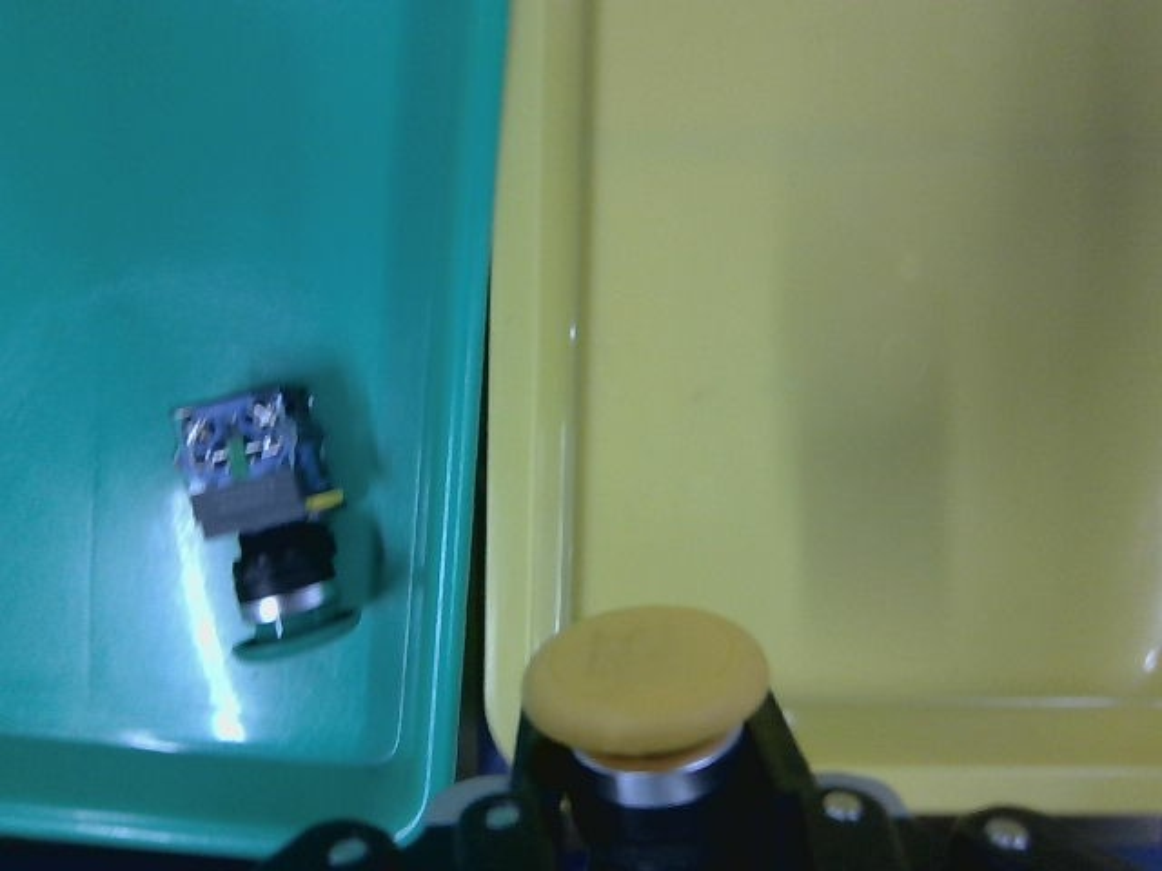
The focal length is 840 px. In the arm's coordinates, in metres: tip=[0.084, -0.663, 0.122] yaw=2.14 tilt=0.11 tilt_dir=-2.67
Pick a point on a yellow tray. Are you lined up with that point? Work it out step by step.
Yellow tray: pixel (817, 363)
Where the gripper would land: (646, 739)
Gap right in the image: about 0.066 m
Gap up in the image: about 0.079 m
Image right, in the arm's axes = (cos(yaw), sin(yaw)) = (cos(2.14), sin(2.14)) = (-0.539, 0.842)
Image up, in the arm's axes = (-sin(yaw), cos(yaw)) = (-0.842, -0.539)
Move = gap right * image right + gap up * image up = 0.066 * (-0.539, 0.842) + 0.079 * (-0.842, -0.539) = (-0.102, 0.013) m
New position = tip + move = (0.084, -0.663) + (-0.102, 0.013) = (-0.018, -0.650) m
Distance to move = sqrt((-0.102)^2 + 0.013^2) = 0.103 m
Lined up (within 0.02 m)? 0.103 >= 0.02, so no
